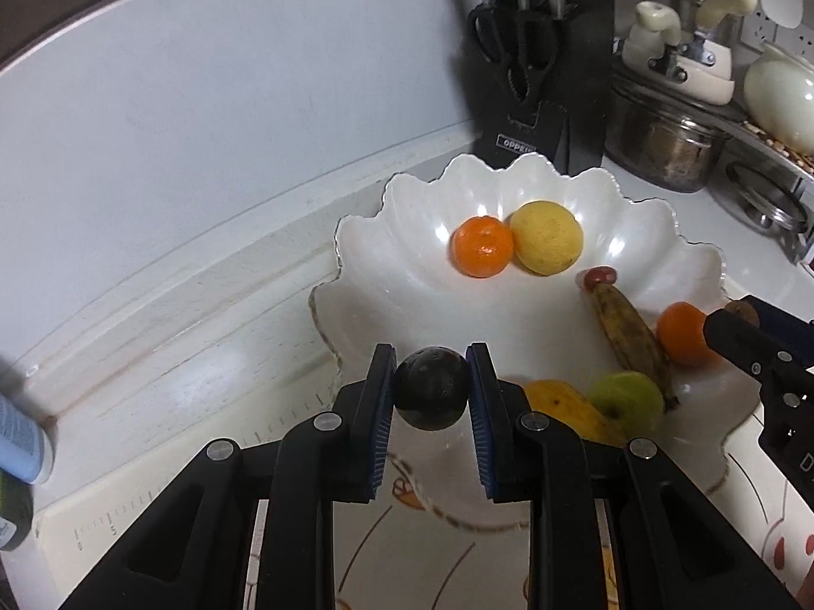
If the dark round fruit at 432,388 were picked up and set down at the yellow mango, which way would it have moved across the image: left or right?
right
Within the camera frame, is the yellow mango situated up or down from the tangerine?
down
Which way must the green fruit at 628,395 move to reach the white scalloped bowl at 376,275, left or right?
left
